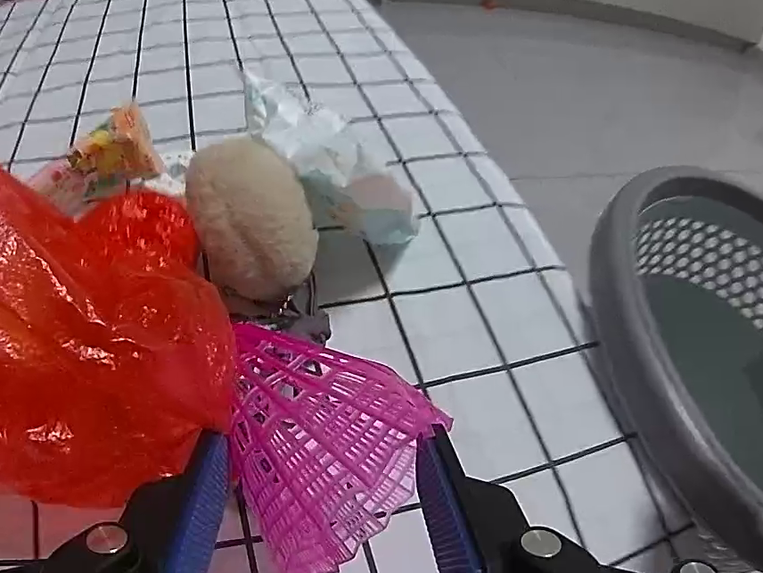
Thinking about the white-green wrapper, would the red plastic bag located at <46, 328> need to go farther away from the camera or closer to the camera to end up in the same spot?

farther

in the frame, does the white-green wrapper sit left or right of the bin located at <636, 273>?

left

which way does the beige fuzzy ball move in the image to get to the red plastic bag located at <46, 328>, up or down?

down

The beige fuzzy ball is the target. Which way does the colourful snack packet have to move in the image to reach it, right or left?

right

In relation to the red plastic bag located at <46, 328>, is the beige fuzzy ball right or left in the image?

right

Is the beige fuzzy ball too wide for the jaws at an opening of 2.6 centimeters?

yes

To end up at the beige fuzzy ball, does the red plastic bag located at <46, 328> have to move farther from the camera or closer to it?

farther

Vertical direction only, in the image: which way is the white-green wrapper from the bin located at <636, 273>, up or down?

up

